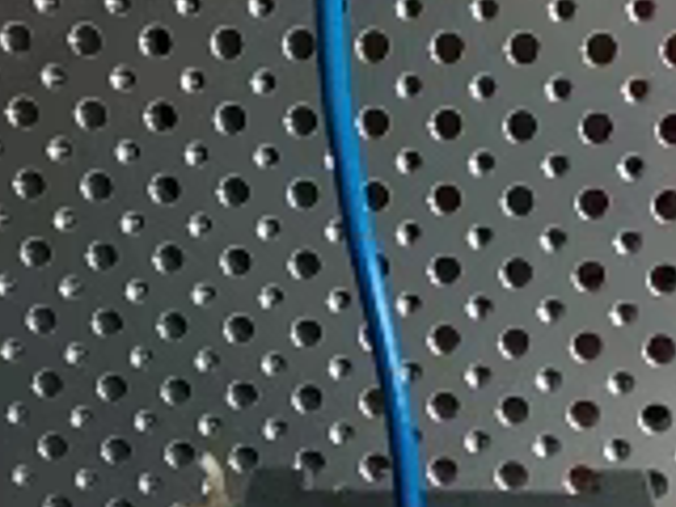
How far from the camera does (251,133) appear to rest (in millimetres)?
357

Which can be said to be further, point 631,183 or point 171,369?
point 171,369

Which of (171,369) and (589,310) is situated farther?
(171,369)

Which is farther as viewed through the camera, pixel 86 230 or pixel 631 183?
pixel 86 230

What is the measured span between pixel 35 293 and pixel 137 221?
0.038 m

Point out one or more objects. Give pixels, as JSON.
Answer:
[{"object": "blue cable", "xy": [352, 188]}]

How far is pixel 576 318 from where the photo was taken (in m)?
0.347

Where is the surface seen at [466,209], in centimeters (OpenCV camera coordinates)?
(3.5, -1.2, 34.8)

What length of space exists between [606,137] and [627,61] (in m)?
0.021

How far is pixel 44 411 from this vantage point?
1.277 ft

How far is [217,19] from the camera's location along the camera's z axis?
35.2 centimetres

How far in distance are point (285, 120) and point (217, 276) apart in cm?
4.9

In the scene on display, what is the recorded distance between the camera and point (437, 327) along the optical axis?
0.357 meters

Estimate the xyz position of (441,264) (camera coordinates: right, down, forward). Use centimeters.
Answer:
(2.9, 0.3, 35.9)

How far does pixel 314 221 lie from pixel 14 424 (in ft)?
0.380

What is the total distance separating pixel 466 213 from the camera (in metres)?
0.348

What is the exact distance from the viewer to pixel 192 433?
38.0cm

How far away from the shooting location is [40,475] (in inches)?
15.53
